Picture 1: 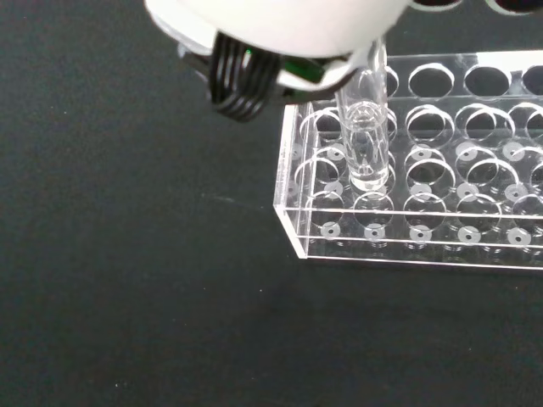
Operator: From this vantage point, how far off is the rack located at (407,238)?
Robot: About 282 millimeters
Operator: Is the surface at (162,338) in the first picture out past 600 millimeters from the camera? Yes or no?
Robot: No
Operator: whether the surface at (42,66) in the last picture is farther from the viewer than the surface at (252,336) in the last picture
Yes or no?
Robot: Yes
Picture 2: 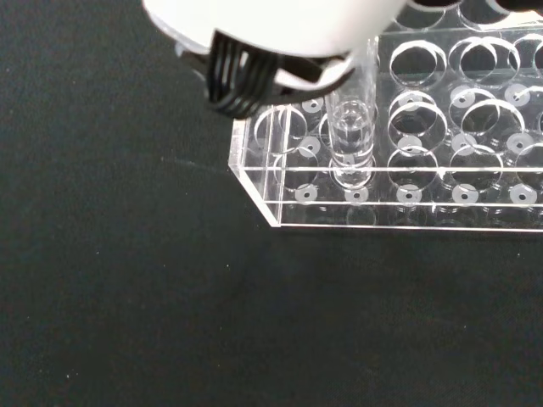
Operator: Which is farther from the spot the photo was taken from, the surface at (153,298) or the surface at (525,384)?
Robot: The surface at (153,298)
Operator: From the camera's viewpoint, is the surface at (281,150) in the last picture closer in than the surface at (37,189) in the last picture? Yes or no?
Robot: Yes
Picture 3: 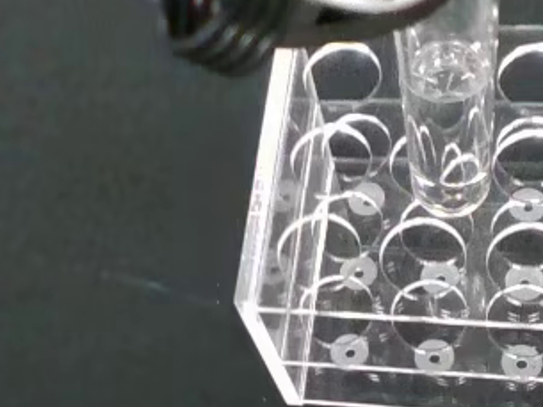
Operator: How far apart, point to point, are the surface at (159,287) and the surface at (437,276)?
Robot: About 85 millimeters
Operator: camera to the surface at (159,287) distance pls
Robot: About 334 millimeters
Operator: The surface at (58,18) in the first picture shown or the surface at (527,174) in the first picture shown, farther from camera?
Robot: The surface at (58,18) in the first picture shown
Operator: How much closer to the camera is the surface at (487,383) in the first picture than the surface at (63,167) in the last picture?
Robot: 110 millimeters
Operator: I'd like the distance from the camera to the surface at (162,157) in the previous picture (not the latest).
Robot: About 279 millimeters
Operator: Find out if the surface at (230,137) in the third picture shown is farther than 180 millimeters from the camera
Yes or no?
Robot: Yes
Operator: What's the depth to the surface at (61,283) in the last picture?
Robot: About 340 millimeters
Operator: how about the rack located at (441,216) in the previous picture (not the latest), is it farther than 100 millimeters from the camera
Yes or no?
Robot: Yes
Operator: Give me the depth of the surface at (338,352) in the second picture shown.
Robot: About 230 millimeters
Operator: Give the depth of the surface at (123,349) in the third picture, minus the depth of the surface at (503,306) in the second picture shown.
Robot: 102 millimeters
